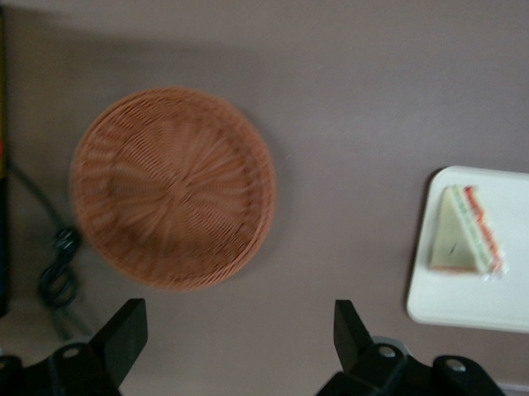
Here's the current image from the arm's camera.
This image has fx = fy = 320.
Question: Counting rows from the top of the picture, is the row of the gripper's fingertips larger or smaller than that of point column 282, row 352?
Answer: smaller

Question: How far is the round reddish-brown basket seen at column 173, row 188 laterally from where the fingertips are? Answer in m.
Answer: 0.131 left

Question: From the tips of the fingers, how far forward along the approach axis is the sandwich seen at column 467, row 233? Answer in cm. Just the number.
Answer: 30.3

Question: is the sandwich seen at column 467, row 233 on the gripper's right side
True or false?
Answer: true

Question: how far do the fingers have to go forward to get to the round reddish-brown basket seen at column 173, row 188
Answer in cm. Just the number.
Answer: 34.1

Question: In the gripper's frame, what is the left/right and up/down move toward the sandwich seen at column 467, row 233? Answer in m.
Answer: 0.311 right and 0.046 down

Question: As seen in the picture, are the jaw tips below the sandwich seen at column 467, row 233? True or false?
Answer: true

